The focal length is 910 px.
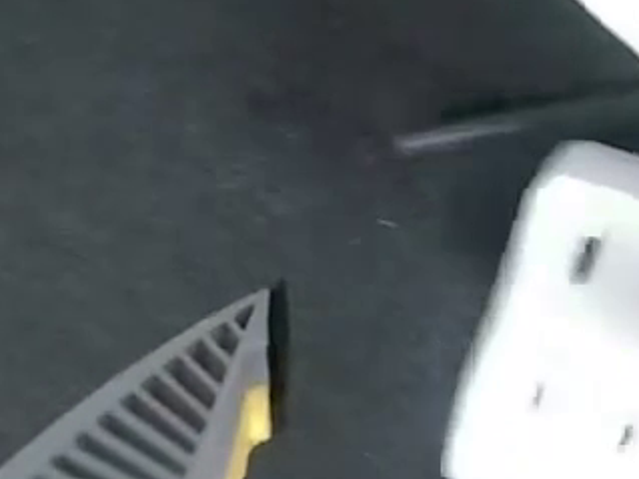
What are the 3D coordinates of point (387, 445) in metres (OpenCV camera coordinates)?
(0.010, 0.031, 0.139)

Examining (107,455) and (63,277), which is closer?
(107,455)

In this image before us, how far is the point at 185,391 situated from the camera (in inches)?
4.13

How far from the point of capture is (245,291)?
13.8 centimetres

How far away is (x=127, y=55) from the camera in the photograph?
13.2 centimetres

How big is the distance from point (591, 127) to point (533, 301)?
2.4 cm

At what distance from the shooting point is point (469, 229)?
0.404ft

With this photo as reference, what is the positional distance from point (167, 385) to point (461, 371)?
0.046 metres

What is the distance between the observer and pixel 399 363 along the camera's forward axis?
0.133 m

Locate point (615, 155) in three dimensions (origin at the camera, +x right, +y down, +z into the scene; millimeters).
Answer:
(35, -10, 106)

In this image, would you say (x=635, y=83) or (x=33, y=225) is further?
(x=33, y=225)

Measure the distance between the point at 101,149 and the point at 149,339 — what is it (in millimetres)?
32

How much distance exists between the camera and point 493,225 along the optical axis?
12.2 cm

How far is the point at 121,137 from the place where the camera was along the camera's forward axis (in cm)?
13.7

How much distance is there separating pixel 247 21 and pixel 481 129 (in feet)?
0.116

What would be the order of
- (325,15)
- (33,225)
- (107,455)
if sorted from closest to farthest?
1. (107,455)
2. (325,15)
3. (33,225)

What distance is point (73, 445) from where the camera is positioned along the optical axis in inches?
3.77

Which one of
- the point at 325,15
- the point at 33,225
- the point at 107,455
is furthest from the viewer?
the point at 33,225

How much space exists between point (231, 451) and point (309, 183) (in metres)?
0.041

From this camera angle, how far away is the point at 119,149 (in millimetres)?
137

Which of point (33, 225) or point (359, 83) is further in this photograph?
point (33, 225)

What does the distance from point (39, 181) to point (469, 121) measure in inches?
2.73

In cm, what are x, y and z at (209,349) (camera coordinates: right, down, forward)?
(-1.3, 1.3, 11.2)
